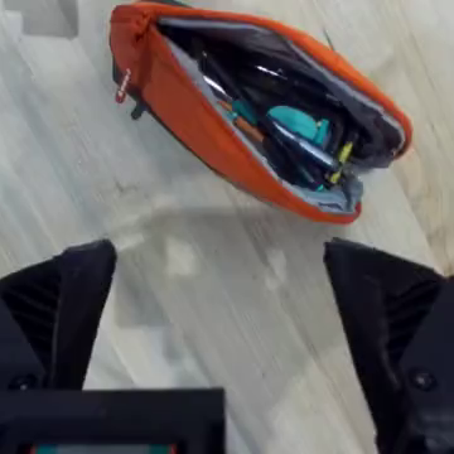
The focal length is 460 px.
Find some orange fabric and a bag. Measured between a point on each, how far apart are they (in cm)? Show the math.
Orange fabric: at (177, 101), depth ≈ 31.4 cm
Bag: at (257, 96), depth ≈ 35.6 cm
Difference in the image plane ≈ 6.0 cm
Depth difference = 35.6 - 31.4 = 4.2 cm
Straight-line distance = √(difference in the image plane² + depth difference²) = √(6.0² + 4.2²) = 7.3 cm
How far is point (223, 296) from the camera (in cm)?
39.6
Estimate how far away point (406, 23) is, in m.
0.388
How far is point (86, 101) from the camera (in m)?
0.375
